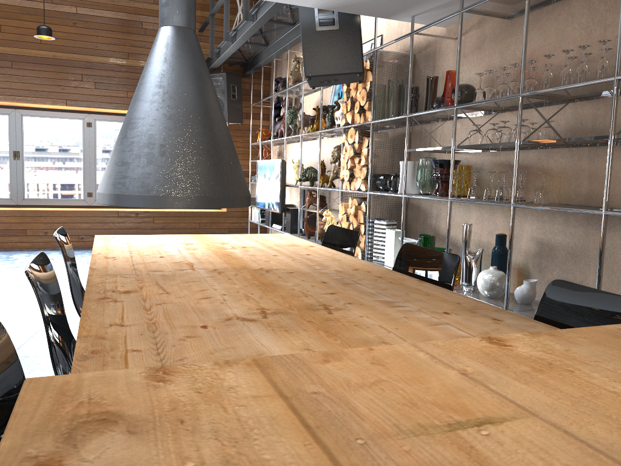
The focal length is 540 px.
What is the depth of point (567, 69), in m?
2.611
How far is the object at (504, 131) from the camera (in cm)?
302.9
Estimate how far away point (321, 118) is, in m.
5.655
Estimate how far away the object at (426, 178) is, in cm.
382.2
